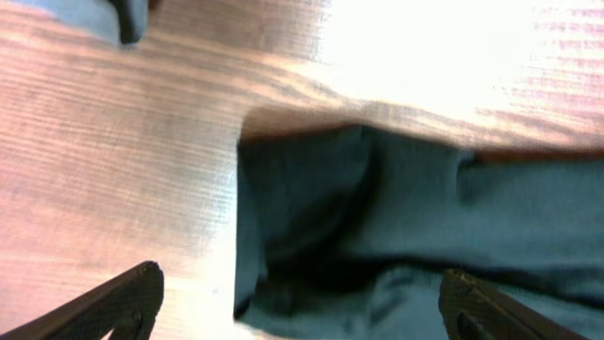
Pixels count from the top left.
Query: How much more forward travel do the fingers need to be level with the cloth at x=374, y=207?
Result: 7.9 cm
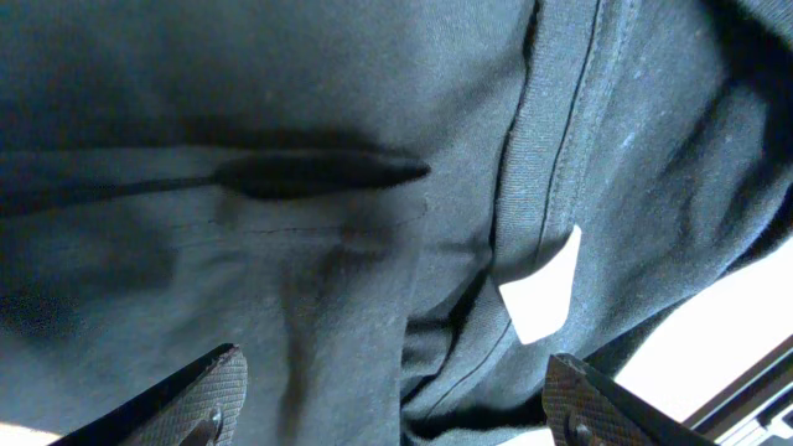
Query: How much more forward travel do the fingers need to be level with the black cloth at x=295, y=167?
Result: 3.9 cm
